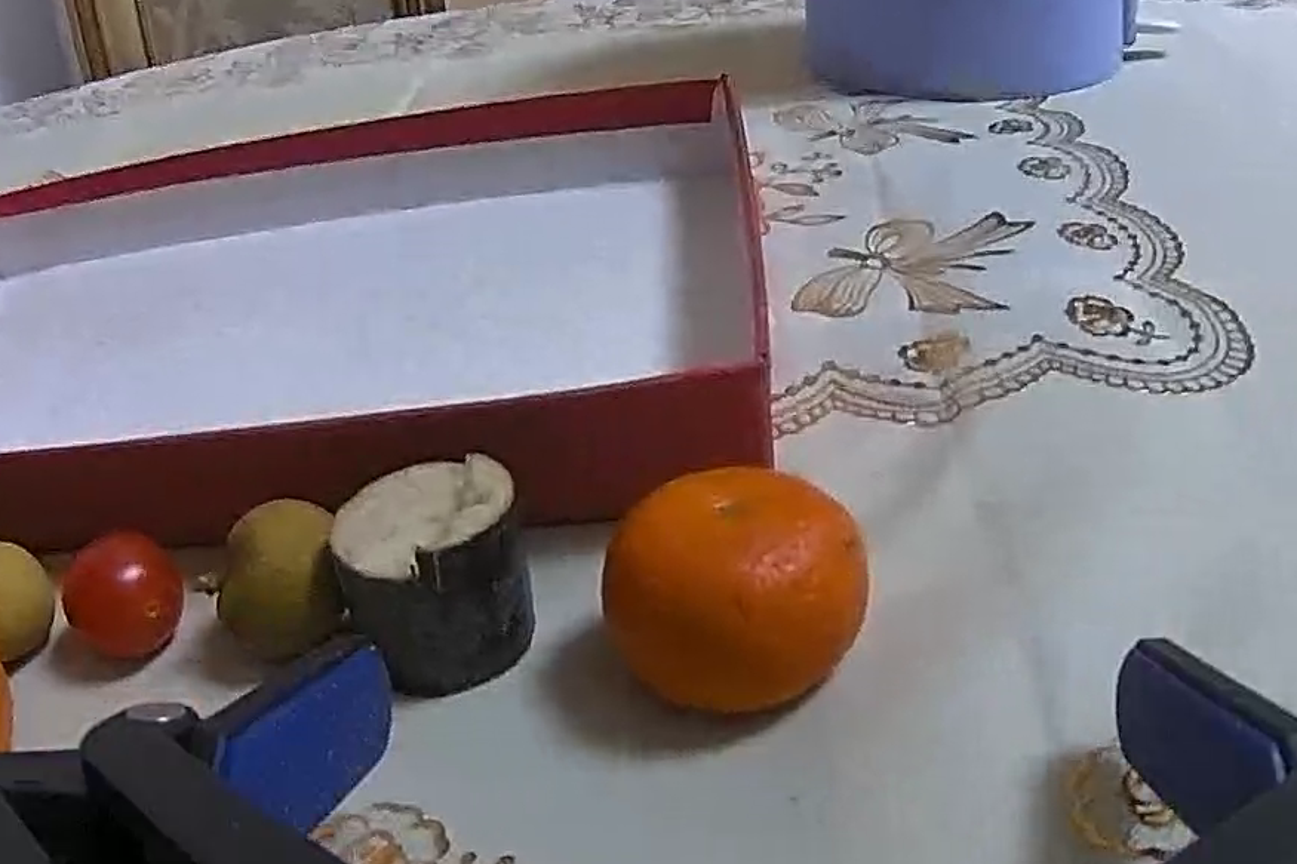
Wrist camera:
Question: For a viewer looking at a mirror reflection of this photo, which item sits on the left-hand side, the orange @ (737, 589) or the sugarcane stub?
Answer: The orange.

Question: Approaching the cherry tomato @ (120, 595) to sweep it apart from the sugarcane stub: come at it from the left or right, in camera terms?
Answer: Right.

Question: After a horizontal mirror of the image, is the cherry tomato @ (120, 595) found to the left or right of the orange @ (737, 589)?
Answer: Right.

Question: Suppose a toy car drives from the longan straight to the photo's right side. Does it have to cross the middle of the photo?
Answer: Yes.

